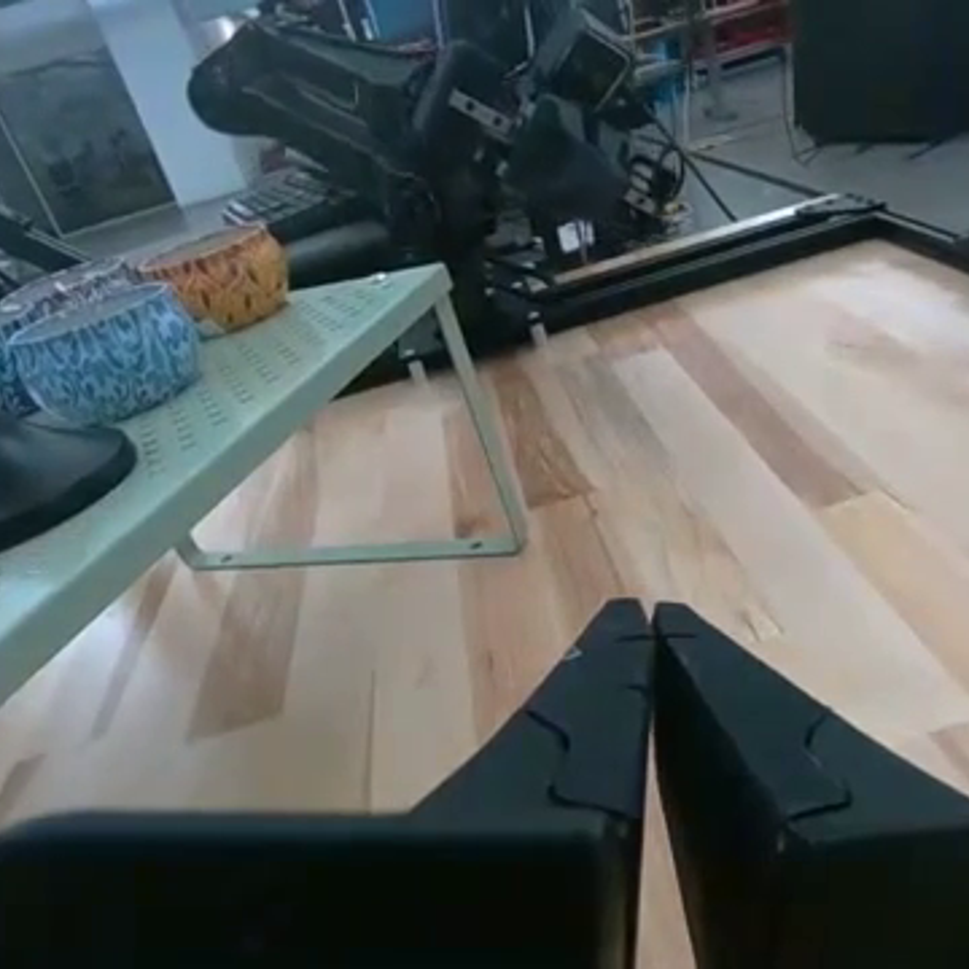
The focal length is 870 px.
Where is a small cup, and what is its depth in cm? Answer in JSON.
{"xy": [109, 359], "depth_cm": 30.4}
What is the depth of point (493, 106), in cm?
57.1
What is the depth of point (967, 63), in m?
3.99
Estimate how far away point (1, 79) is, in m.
4.26
